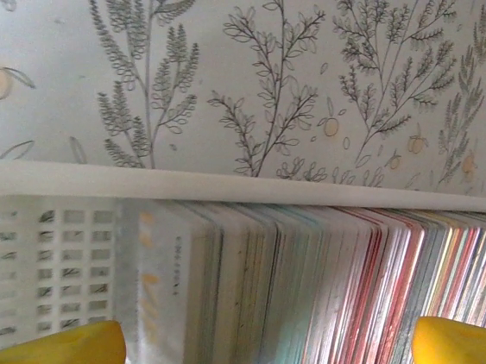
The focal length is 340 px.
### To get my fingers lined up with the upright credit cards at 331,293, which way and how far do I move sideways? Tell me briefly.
Should be 2.2 centimetres to the right.

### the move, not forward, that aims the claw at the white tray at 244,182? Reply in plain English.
Needs 0.7 centimetres to the left and 3.4 centimetres up to point at the white tray at 244,182.

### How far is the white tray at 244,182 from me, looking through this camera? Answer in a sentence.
I'd say 10.5 centimetres.

